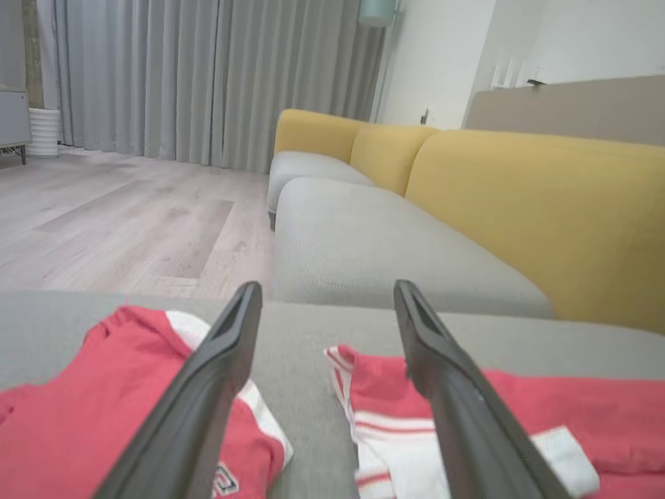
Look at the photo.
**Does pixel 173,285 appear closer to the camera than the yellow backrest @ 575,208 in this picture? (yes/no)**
no

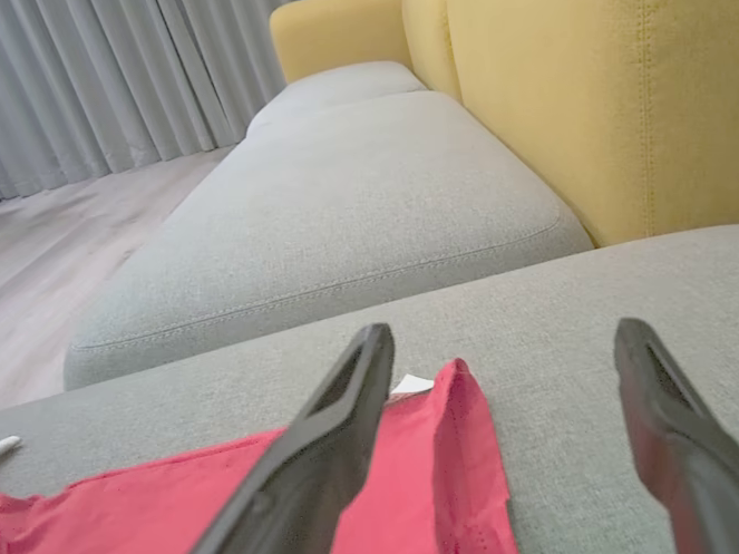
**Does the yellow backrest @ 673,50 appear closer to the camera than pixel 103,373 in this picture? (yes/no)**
yes

